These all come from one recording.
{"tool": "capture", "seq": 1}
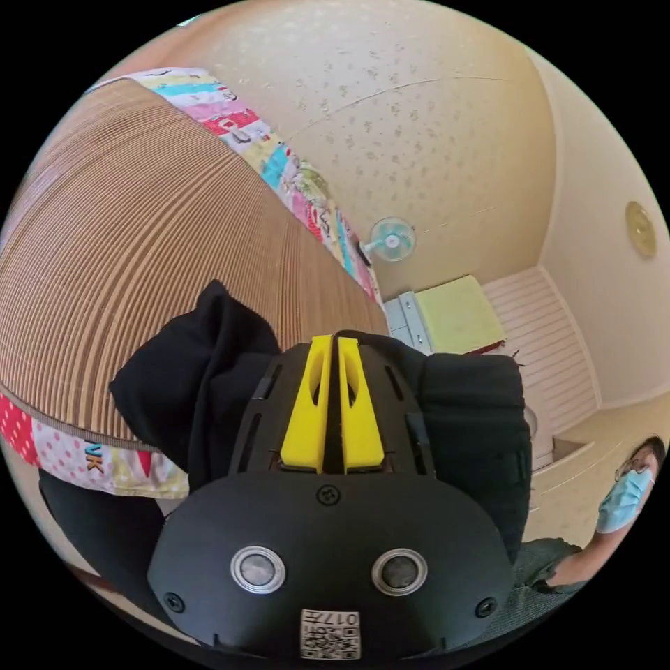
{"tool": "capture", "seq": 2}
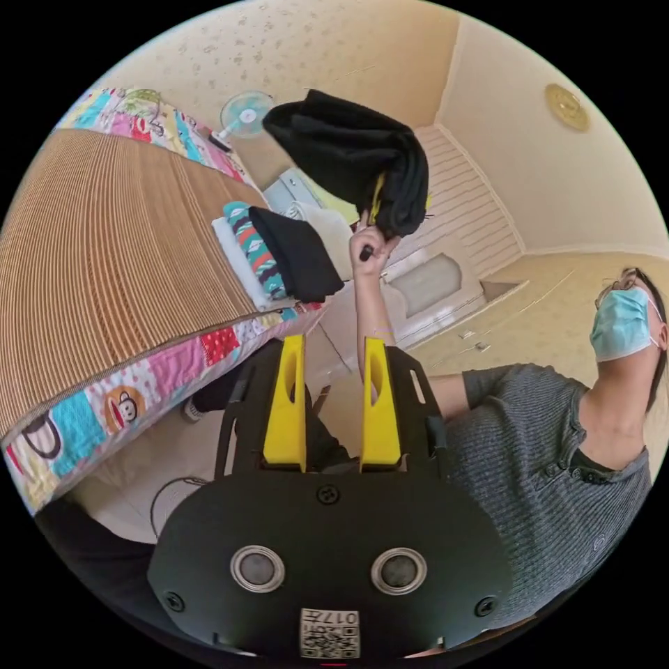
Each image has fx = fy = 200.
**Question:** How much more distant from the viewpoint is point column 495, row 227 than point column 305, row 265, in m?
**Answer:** Approx. 1.64 m

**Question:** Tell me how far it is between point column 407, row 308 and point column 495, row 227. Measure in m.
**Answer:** Approx. 2.13 m

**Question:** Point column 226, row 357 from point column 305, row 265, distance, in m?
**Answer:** Approx. 0.38 m

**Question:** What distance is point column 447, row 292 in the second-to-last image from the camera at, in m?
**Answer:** Approx. 2.75 m

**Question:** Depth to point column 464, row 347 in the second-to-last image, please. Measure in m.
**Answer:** Approx. 2.43 m

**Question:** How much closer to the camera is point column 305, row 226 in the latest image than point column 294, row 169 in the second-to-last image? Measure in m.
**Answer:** 0.38 m

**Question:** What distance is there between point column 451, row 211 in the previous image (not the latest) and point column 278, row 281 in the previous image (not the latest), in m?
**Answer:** Approx. 2.27 m

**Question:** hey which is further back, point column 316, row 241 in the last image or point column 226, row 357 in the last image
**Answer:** Point column 316, row 241 in the last image

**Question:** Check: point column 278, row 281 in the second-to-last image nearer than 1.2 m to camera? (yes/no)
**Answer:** Yes

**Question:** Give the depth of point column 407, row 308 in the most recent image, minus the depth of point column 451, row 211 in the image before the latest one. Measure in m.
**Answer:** 1.16 m

